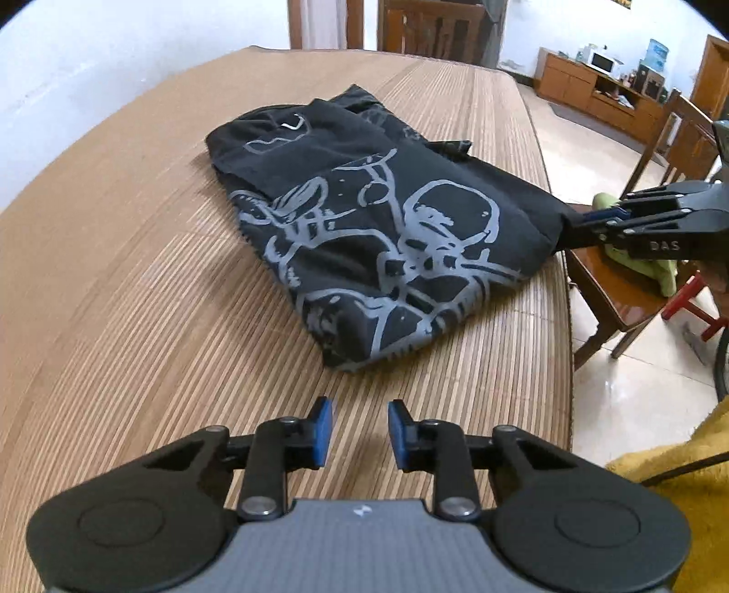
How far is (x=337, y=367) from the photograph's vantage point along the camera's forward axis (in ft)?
0.601

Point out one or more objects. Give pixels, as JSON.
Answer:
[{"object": "shirt", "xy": [365, 228]}]

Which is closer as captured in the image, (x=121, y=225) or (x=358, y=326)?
(x=358, y=326)

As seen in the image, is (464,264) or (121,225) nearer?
(464,264)

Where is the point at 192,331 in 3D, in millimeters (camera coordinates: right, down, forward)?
(-113, 8, 206)

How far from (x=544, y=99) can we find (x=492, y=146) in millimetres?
3557

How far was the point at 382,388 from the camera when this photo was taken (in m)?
0.188

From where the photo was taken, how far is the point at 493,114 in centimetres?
45.1

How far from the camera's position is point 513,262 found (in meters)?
0.204

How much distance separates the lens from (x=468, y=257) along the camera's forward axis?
195mm

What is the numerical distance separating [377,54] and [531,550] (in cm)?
94.5

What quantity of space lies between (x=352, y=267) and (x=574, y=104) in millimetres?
3993

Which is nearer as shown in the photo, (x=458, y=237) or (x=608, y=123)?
(x=458, y=237)

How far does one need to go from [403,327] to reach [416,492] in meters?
0.086

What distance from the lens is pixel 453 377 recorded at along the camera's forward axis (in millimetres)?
192

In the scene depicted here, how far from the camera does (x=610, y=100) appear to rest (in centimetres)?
234.7

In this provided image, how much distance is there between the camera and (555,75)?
2.412 metres

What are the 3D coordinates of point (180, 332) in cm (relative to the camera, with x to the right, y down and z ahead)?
(-12.2, 0.9, 20.5)
